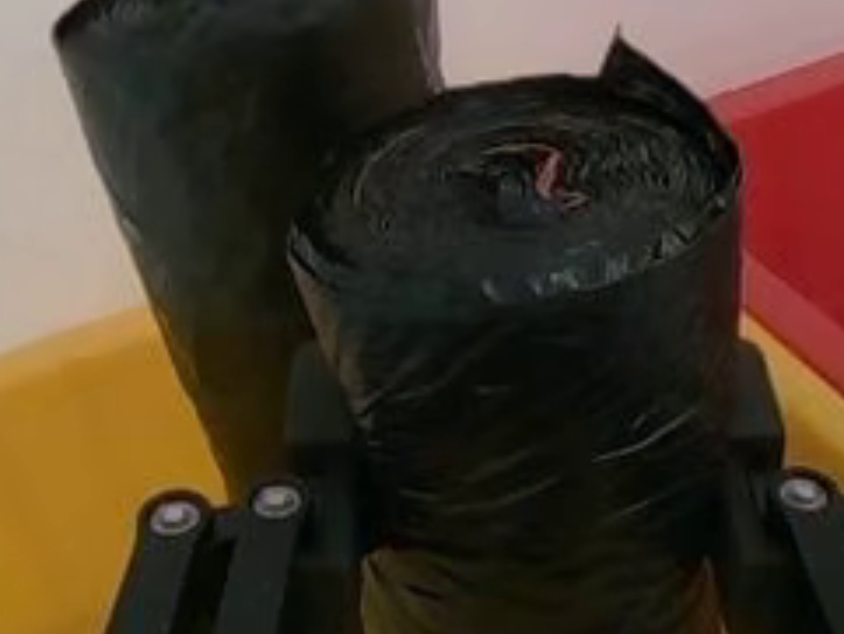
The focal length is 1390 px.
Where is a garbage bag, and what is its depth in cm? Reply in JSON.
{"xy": [520, 253], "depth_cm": 14.3}
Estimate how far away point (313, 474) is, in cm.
15.7
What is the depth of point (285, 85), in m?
0.196
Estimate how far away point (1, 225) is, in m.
0.351
